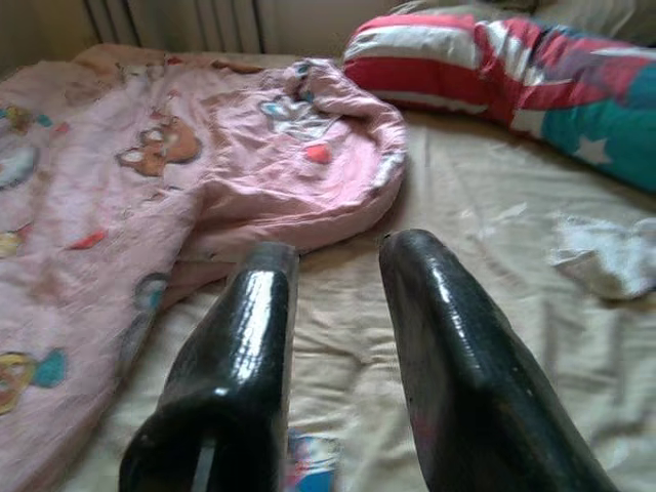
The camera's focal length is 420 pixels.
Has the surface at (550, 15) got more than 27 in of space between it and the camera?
yes
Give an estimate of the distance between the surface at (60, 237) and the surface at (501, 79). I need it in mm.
I get 850 mm.
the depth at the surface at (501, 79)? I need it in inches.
About 32.6 in.
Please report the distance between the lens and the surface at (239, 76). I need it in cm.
Maybe 113.0 cm.
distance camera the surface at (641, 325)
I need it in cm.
Roughly 51.4 cm from the viewpoint.
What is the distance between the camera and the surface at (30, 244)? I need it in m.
Around 0.614 m.
